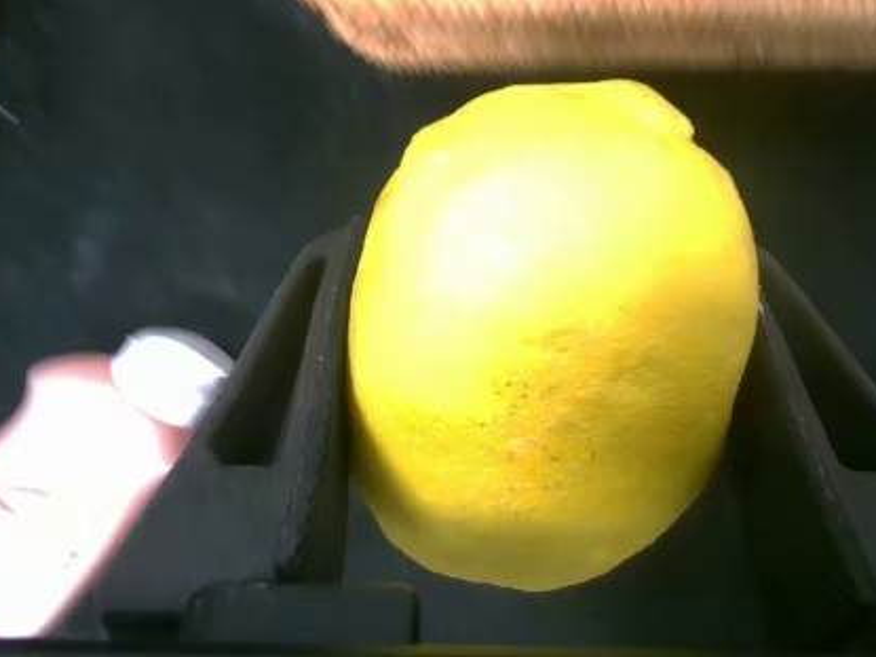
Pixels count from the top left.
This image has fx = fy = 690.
To end up at the pink bottle, should the yellow lemon be nudged left or right?
left
Is the yellow lemon narrow enough to fit between fingers that open to 7.4 cm? Reply YES or NO.
YES
Which way, closer to the camera or farther from it, must the yellow lemon be carried to arrive at the pink bottle?
farther
